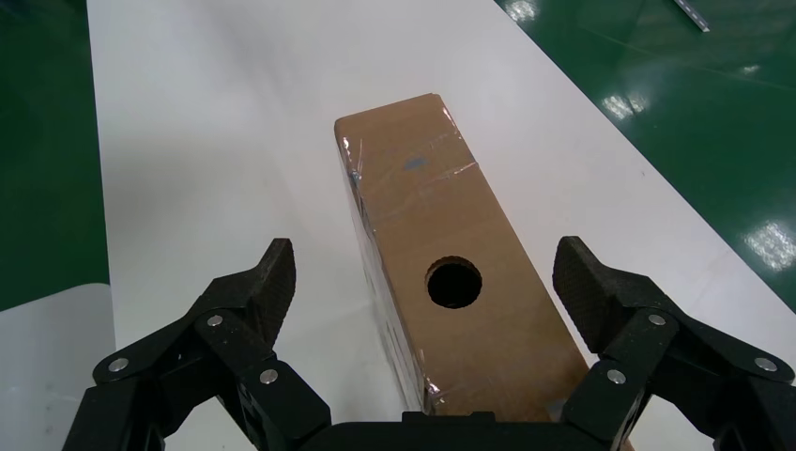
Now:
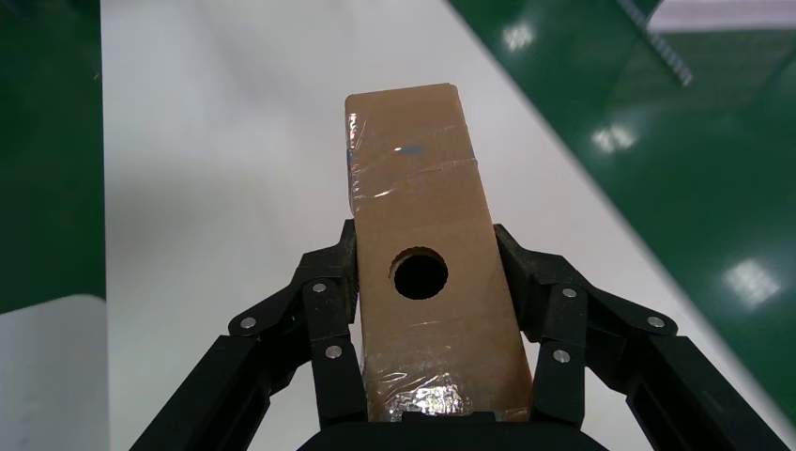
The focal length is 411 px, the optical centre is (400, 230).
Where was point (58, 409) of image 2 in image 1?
[70, 397]
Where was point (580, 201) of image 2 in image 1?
[605, 145]
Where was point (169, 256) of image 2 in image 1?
[165, 229]
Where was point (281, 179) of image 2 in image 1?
[279, 143]
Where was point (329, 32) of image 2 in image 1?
out of view
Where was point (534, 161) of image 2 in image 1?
[552, 106]
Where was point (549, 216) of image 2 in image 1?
[572, 163]
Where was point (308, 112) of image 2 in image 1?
[304, 72]
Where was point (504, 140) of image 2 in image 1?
[517, 87]
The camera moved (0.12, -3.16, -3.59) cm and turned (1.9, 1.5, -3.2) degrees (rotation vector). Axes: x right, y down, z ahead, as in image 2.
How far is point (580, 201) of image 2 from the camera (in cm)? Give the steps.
In image 1: (605, 145)
Lens distortion: small
Corrected for the turn = (605, 145) rotated by (-1.9, -1.5, 3.2) degrees = (595, 171)
Shift in y = 171 - 201 = -30 px
Pixels from centre = 171 - 230 = -59 px
Depth = (focal length * move down - pixels from centre * move ahead) / shift = (411 * (-3.16) - (-59) * (-3.59)) / (-30) = (-1298.76 - 211.81) / (-30) = -1510.57 / (-30) = 50.4 cm
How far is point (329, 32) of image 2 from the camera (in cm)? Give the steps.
In image 1: out of view, so can't triangulate
Depth ~ 67.5 cm
